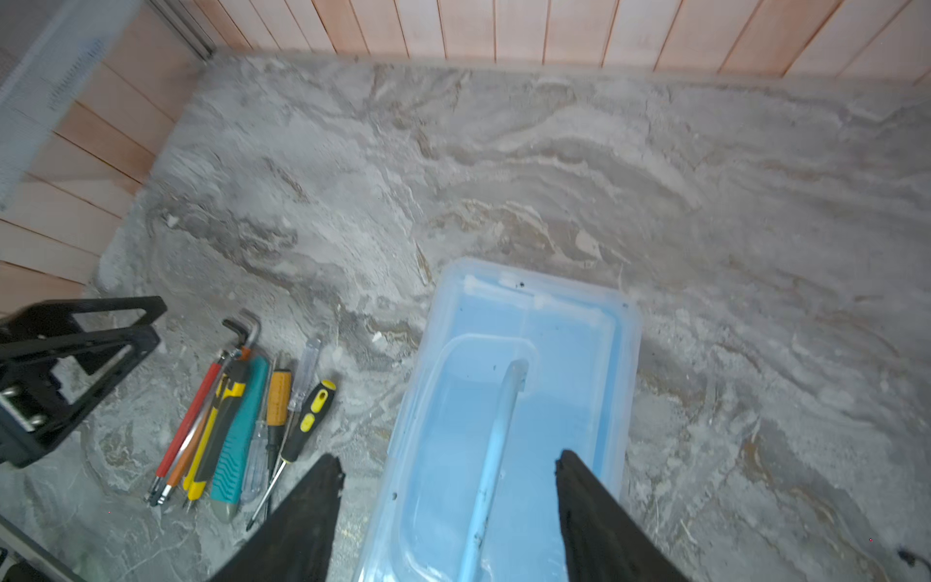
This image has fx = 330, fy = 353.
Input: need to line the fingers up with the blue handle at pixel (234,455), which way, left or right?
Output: left
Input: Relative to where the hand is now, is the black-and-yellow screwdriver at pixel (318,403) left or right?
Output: left
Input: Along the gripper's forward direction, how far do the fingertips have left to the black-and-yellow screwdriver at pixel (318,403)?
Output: 0.193 m
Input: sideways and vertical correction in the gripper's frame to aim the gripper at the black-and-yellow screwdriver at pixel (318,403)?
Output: 0.127 m to the left, 0.169 m down
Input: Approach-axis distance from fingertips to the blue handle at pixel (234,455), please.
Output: 0.179 m
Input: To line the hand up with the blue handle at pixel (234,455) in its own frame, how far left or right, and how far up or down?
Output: 0.223 m to the left, 0.226 m down
